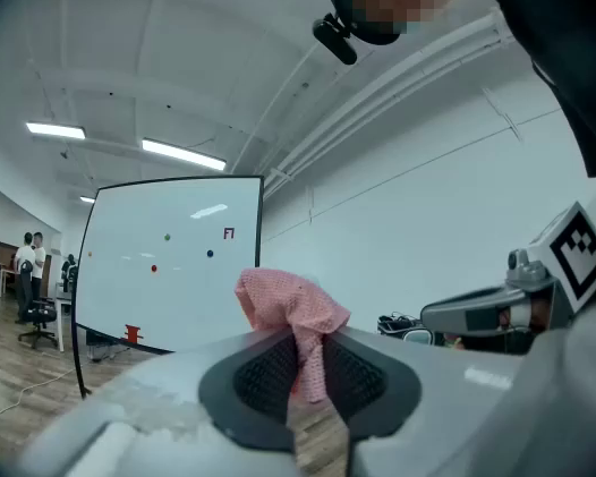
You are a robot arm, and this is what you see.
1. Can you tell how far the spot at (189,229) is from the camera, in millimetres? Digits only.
751
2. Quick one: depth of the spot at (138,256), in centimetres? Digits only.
69.1
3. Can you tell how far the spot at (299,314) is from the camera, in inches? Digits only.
3.7
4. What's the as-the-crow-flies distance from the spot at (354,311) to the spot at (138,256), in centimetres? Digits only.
190.0
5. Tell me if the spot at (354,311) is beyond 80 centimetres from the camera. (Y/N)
Y.
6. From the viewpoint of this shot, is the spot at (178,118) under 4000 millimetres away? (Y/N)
Y.
